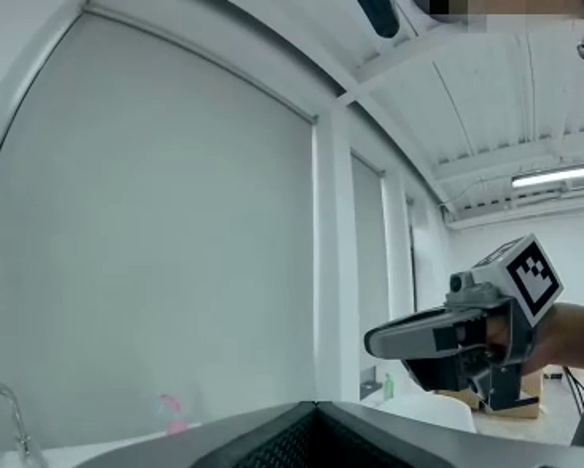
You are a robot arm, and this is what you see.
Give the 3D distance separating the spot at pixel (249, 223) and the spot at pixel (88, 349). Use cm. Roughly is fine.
86 cm.
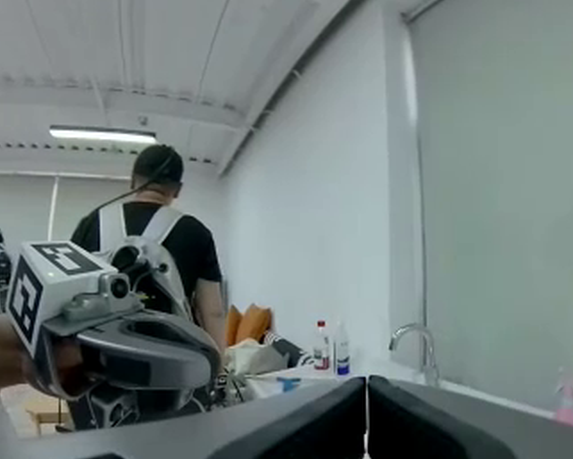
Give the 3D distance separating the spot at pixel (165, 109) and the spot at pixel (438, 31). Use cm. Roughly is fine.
269 cm.
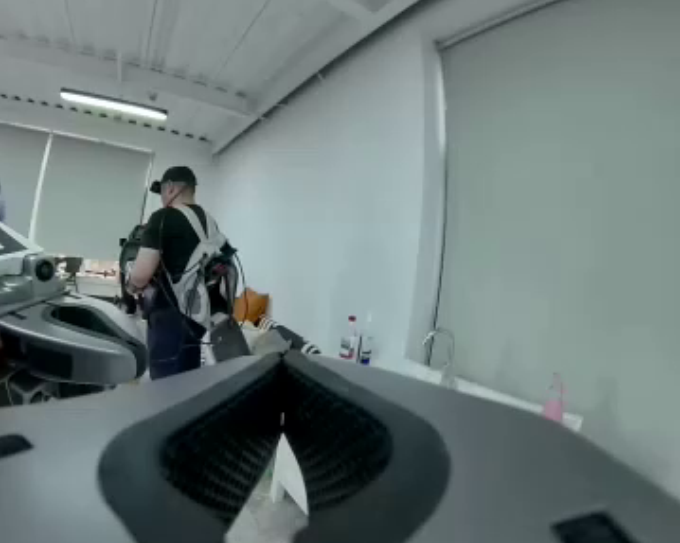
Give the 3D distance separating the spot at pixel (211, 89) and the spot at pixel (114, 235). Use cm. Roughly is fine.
268 cm.
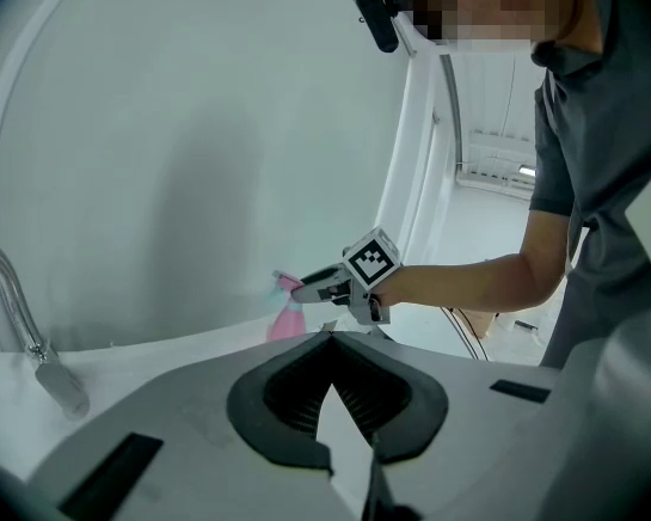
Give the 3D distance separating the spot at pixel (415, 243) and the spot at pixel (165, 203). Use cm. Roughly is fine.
212 cm.
